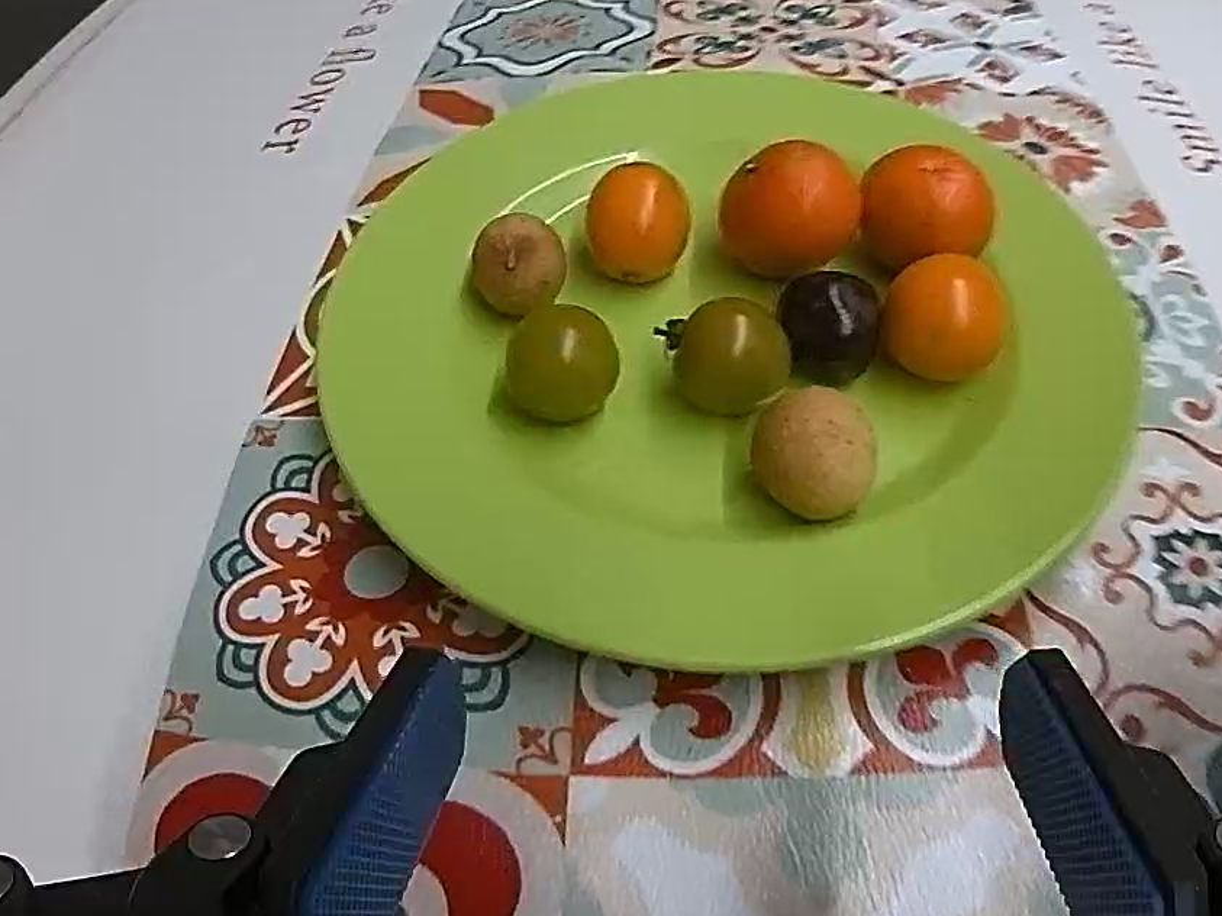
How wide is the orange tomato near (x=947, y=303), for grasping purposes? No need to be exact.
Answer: 3 cm or so.
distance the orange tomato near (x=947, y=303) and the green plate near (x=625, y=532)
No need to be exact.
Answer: It comes to 9 cm.
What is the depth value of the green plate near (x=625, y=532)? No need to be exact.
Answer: The camera is 19 cm from the green plate near (x=625, y=532).
